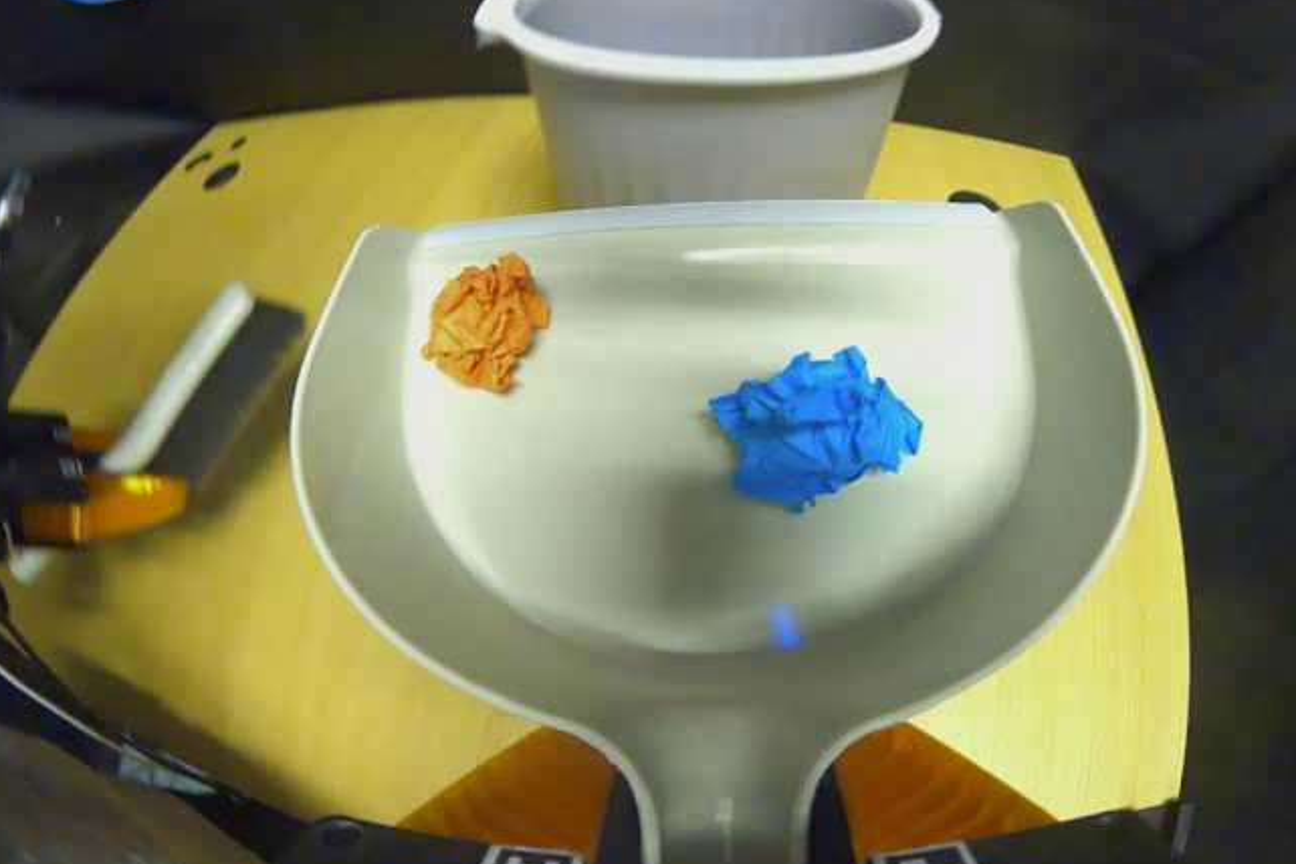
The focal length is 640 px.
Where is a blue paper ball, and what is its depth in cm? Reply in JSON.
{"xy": [816, 424], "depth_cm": 17.3}
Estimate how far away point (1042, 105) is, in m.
0.488
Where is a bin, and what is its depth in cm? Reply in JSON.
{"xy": [711, 81], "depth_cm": 20.0}
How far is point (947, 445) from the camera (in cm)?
17.3
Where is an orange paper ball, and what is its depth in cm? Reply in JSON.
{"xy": [487, 319], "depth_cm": 18.6}
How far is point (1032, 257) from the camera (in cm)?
17.4
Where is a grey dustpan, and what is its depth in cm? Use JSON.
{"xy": [638, 535], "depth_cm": 17.1}
